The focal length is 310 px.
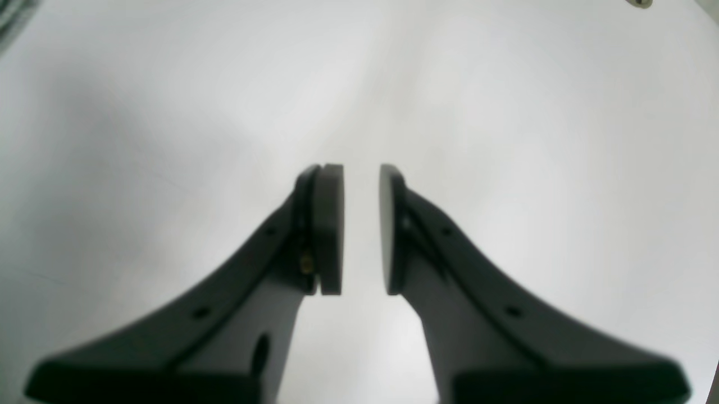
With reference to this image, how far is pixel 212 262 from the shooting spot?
23.2 centimetres

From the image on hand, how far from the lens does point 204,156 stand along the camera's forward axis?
23.3 centimetres

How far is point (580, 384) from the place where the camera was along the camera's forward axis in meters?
0.040

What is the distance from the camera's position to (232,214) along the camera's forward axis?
23.6cm

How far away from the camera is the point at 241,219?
9.33 inches

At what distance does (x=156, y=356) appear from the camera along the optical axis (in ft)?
0.152
